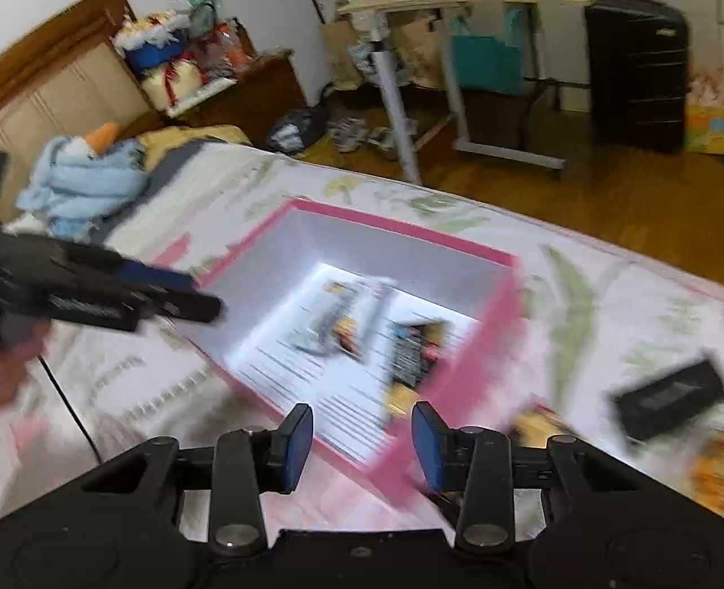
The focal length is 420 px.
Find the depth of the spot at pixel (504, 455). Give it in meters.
~0.082 meters.
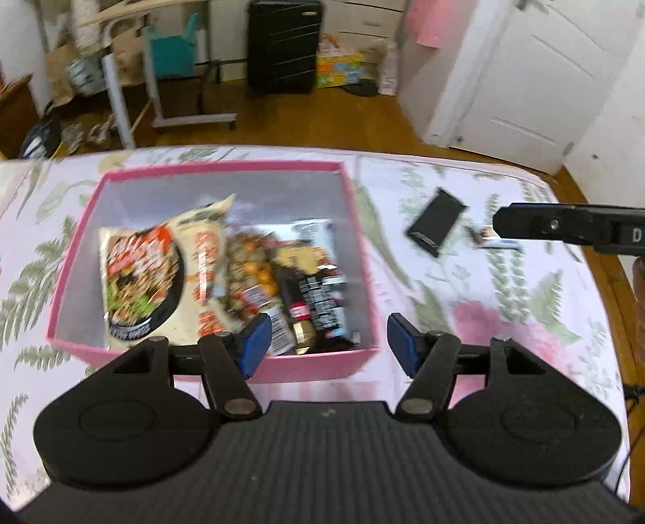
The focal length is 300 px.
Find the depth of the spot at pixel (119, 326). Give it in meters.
~0.235 meters.
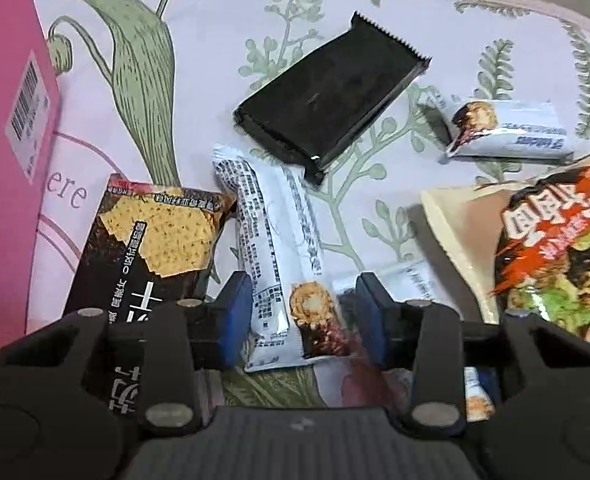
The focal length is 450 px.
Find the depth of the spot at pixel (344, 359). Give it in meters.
~0.182 meters.
